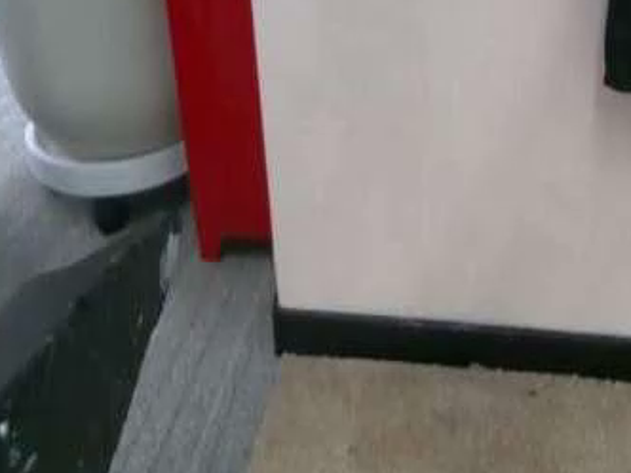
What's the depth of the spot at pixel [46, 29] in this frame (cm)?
93.1 centimeters

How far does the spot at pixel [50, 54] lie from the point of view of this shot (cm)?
94.6 centimeters

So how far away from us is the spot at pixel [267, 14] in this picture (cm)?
67.6 centimeters

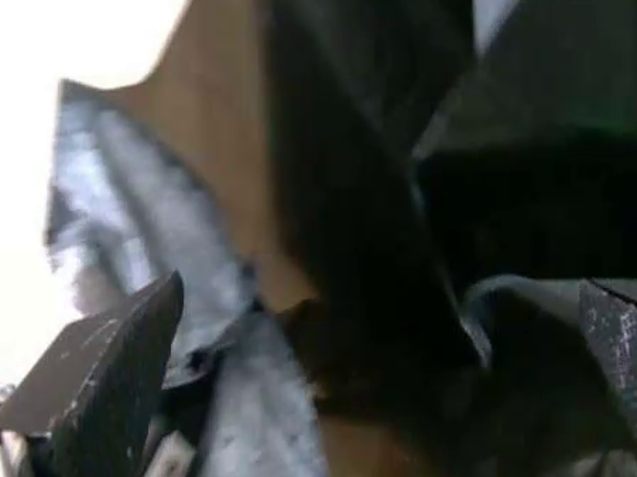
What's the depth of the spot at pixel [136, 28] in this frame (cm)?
25.8 centimeters

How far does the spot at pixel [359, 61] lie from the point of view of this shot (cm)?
19.4 centimeters

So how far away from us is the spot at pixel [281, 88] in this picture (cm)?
20.1 centimeters

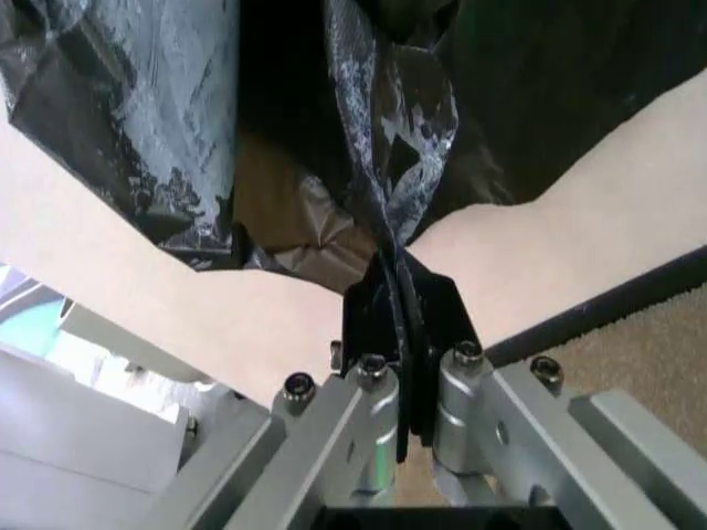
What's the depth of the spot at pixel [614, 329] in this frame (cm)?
47.6 centimeters

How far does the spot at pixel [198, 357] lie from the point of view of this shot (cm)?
58.2 centimeters

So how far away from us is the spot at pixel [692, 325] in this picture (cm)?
42.3 centimeters

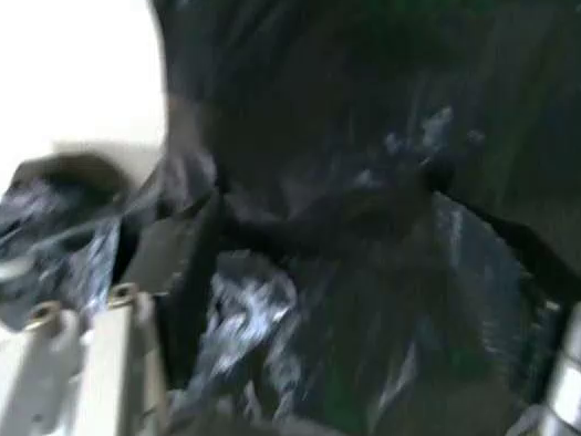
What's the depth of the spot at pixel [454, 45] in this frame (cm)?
13.5 centimeters

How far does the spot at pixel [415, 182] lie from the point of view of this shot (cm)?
14.7 centimeters

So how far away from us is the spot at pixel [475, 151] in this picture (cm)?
14.6 centimeters

